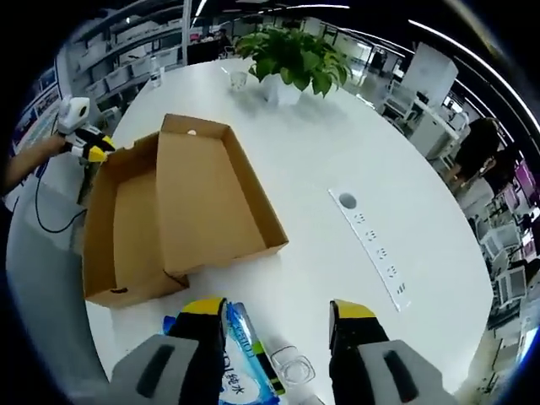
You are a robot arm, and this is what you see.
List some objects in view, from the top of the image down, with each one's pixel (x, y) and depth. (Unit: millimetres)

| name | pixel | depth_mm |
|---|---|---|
| clear glass cup | [238, 79] | 535 |
| white office chair | [400, 99] | 1883 |
| brown cardboard box | [186, 197] | 230 |
| white power strip | [369, 238] | 317 |

